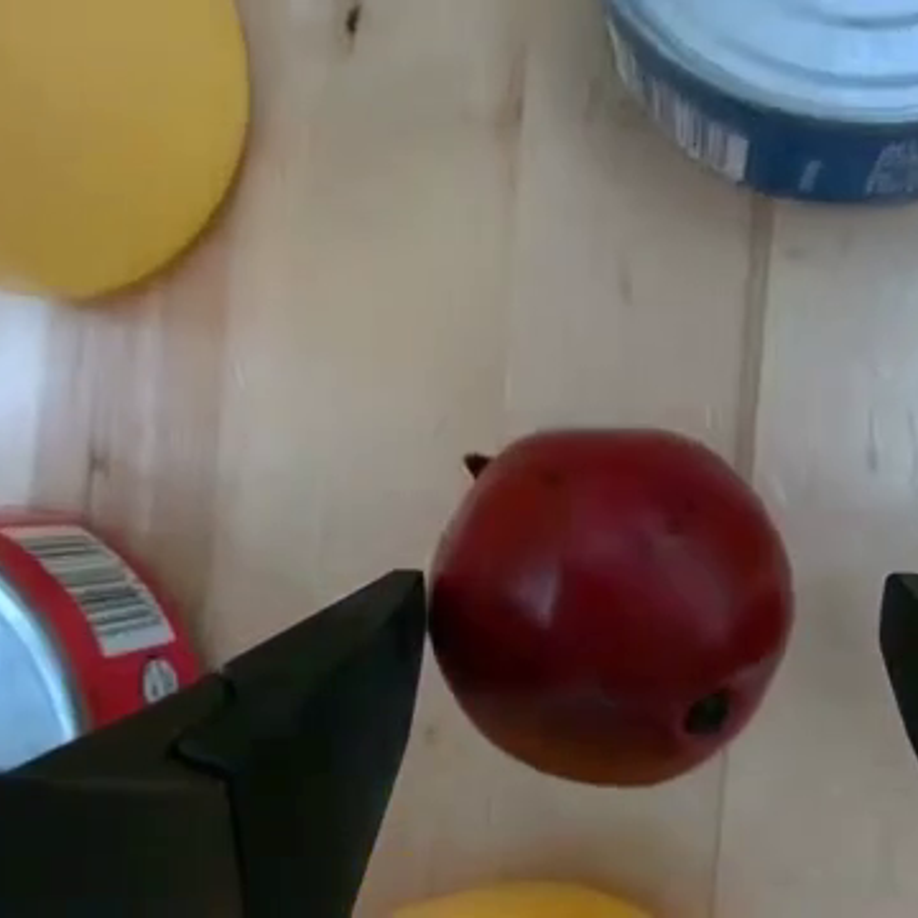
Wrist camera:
Scanning the photo bottom row first and moving up, which gets encountered earlier, the yellow bottle at x=3, y=128 or the small round dark-red fruit at x=610, y=603?
Answer:
The small round dark-red fruit.
Placing cropped thumbnails of the yellow bottle at x=3, y=128 and the small round dark-red fruit at x=610, y=603 side by side in their original left-to-right order, which would be at the left end, the yellow bottle at x=3, y=128 or the small round dark-red fruit at x=610, y=603?
Answer:
The yellow bottle.
Which direction, right or left as seen in the image, should the small round dark-red fruit at x=610, y=603 be nudged to get it farther from the yellow bottle at x=3, y=128?
Answer:
Right.
